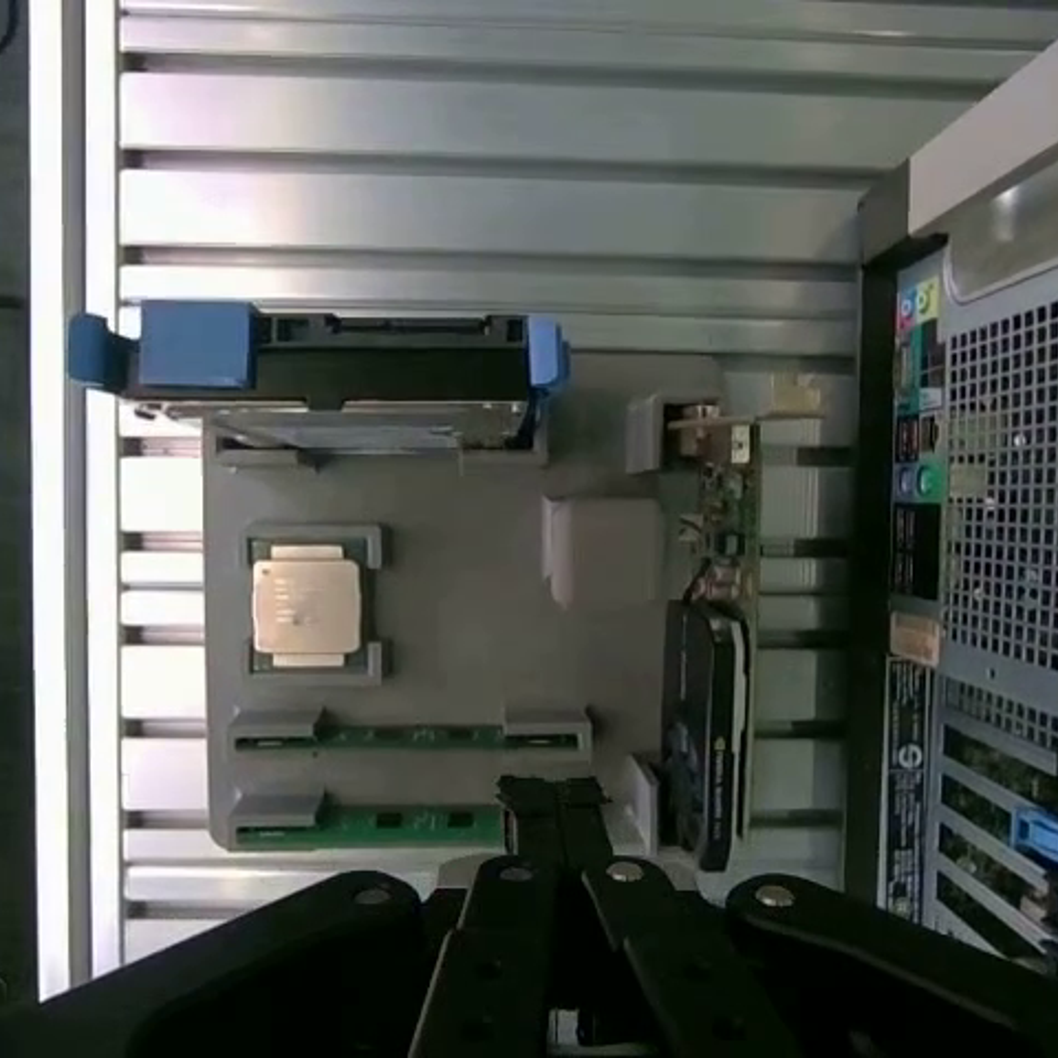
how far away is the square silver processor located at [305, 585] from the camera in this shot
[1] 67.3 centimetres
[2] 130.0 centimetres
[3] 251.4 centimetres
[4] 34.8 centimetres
[4]
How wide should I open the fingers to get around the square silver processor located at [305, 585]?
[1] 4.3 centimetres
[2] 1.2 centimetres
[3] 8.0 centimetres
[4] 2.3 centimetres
[1]
